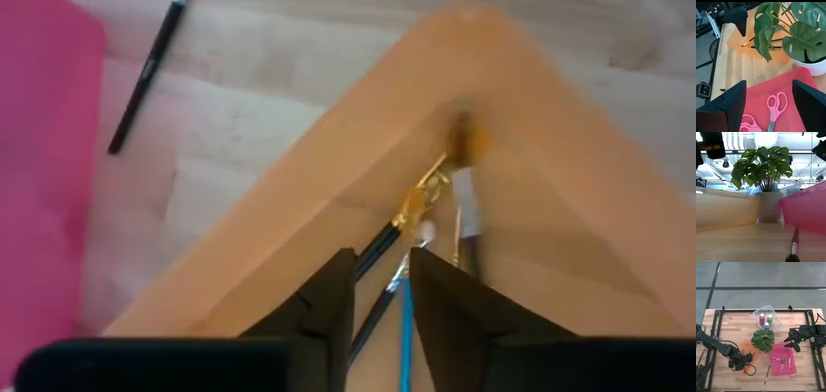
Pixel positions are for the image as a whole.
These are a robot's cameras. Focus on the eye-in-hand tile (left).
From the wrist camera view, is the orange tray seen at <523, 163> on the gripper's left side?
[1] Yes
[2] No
[2]
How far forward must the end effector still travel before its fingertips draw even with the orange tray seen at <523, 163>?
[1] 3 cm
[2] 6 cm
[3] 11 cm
[2]
